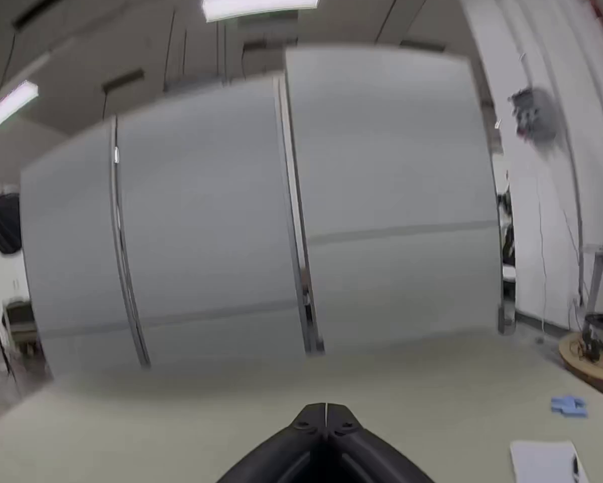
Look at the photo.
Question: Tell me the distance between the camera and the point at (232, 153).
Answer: I'd say 144cm.

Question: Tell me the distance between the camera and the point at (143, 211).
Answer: I'd say 144cm.

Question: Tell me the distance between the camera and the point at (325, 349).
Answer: I'd say 143cm.

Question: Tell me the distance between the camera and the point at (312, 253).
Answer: I'd say 143cm.

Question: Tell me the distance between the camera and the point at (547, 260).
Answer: I'd say 160cm.

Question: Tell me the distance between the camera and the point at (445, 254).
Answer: I'd say 144cm.

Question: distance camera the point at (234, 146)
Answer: It's about 144cm away.

